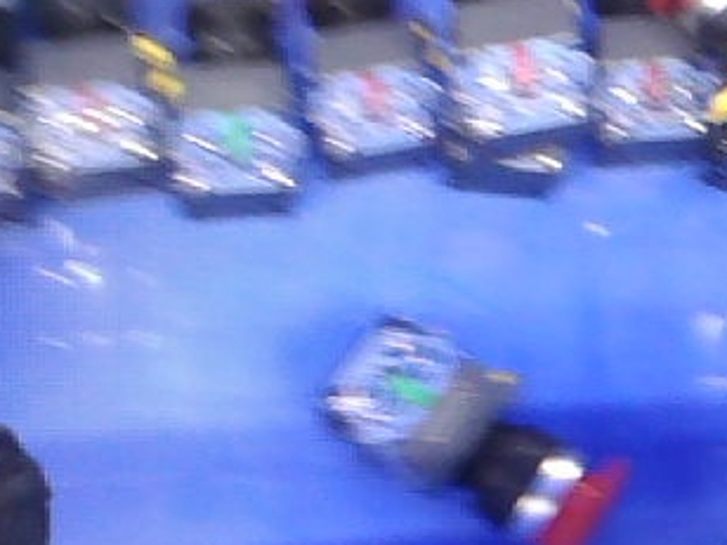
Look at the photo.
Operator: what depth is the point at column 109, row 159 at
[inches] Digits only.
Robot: 12.5
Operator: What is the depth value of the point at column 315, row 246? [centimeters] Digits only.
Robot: 34.0
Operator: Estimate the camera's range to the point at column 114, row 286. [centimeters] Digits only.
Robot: 33.6
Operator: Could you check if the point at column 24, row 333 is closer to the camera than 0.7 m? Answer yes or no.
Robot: Yes.
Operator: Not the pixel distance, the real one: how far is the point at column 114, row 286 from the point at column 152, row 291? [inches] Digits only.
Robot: 0.4
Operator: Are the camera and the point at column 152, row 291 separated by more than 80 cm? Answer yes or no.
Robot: No.
